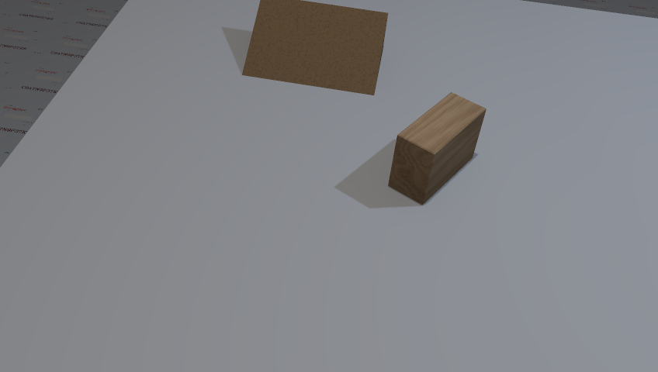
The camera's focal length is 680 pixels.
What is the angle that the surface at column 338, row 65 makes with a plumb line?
62°
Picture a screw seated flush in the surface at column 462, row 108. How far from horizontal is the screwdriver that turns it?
90°
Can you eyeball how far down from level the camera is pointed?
42°
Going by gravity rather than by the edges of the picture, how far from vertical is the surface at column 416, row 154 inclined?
0°
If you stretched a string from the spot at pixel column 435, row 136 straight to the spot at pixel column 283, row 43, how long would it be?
26.6 cm
